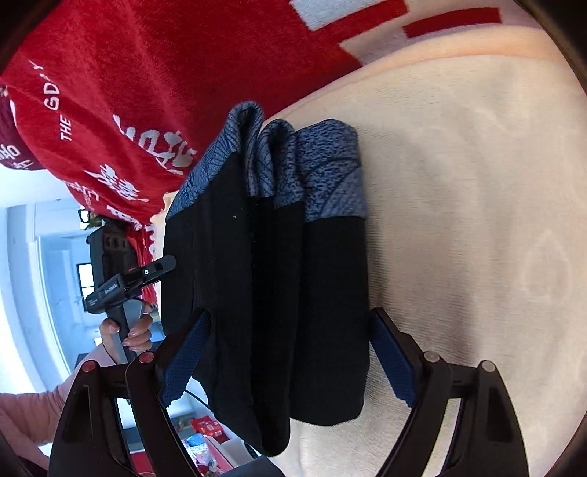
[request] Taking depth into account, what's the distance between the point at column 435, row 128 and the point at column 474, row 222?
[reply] ~5.1 centimetres
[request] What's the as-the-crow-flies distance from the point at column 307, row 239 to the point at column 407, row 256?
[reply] ~5.2 centimetres
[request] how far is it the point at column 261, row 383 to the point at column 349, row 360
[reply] ~4.2 centimetres
